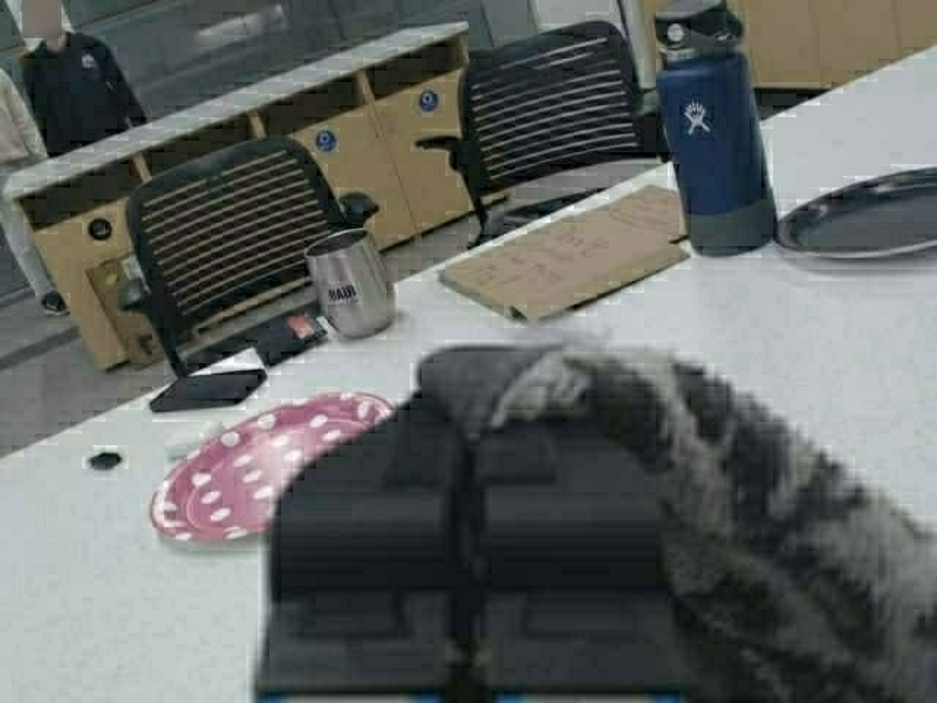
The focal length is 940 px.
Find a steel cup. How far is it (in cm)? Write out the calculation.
Position in the image: (349, 283)
Edges: (335, 234), (369, 335)
Apparent size = sqrt((369 - 335)**2 + (335 - 234)**2) = 107 px
Real size ~ 11.5 cm
Distance = focal length * real size / apparent size = 940 * 11.5 / 107 = 101.0 cm
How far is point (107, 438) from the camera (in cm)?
93.5
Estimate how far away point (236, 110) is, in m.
3.426
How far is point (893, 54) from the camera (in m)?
3.552
